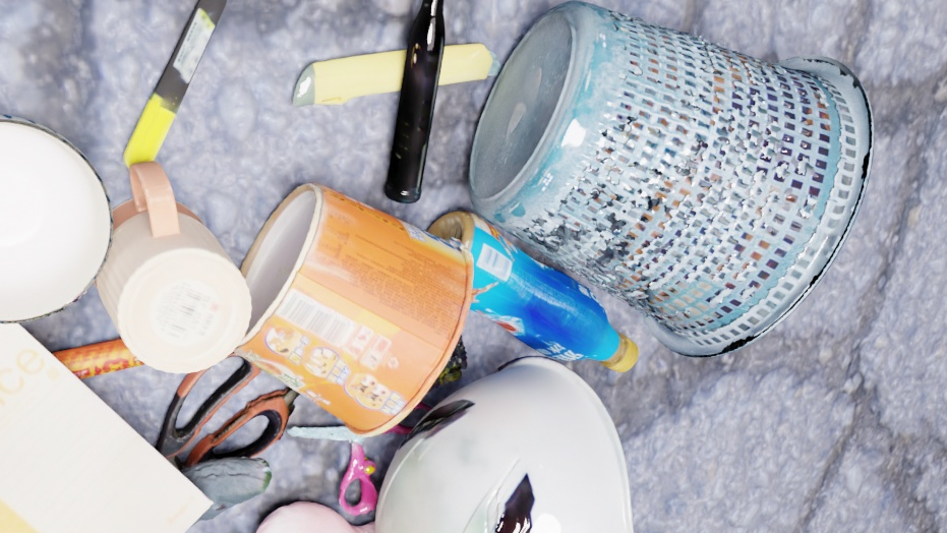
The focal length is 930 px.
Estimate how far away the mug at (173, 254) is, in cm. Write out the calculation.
Opposite edges: (129, 168), (247, 331)
Physical size across the view ≈ 12.3 cm
Size in pixels = √((247 - 129)² + (331 - 168)²) = 201 px
Distance = focal length × physical size / size in pixels = 930 × 12.3 / 201 = 56.9 cm
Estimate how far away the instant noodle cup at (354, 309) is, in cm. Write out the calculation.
Opposite edges: (242, 264), (451, 356)
Physical size across the view ≈ 15.1 cm
Size in pixels = √((451 - 242)² + (356 - 264)²) = 228 px
Distance = focal length × physical size / size in pixels = 930 × 15.1 / 228 = 61.6 cm
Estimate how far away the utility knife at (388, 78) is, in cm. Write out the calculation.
Opposite edges: (292, 90), (495, 56)
Physical size across the view ≈ 14.0 cm
Size in pixels = √((495 - 292)² + (90 - 56)²) = 206 px
Distance = focal length × physical size / size in pixels = 930 × 14.0 / 206 = 63.2 cm
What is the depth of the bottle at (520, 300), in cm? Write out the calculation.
Opposite edges: (427, 230), (633, 365)
Physical size across the view ≈ 19.4 cm
Size in pixels = √((633 - 427)² + (365 - 230)²) = 246 px
Distance = focal length × physical size / size in pixels = 930 × 19.4 / 246 = 73.3 cm
